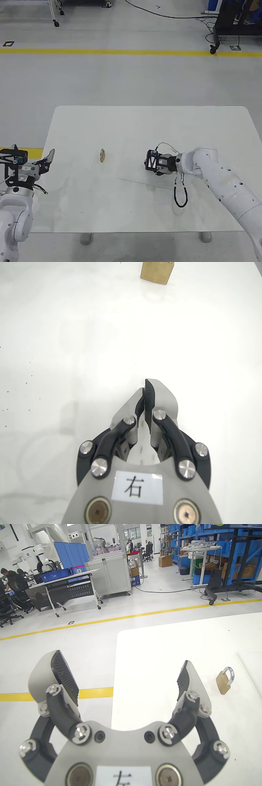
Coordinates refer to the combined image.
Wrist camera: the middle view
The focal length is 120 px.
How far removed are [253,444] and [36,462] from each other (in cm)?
27.7

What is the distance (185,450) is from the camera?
64 mm

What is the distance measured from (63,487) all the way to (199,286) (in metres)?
0.34

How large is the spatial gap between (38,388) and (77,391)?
4.4 cm

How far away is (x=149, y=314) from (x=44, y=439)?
20.3cm

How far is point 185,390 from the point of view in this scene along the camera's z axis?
152mm

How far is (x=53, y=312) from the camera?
0.485 ft

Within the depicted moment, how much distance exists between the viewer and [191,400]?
0.15 metres

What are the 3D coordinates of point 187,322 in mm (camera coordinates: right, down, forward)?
(84, -106, 166)

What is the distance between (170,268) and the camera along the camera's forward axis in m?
0.15

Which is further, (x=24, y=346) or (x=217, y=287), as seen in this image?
(x=217, y=287)

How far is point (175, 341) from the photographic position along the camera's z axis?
15.9 cm

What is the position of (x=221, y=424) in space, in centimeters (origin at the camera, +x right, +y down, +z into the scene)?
(12.0, 4.2, 15.1)

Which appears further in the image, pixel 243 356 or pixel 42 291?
pixel 243 356

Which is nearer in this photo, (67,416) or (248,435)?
(67,416)

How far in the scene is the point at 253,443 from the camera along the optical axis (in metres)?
0.15

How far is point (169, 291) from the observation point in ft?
0.56
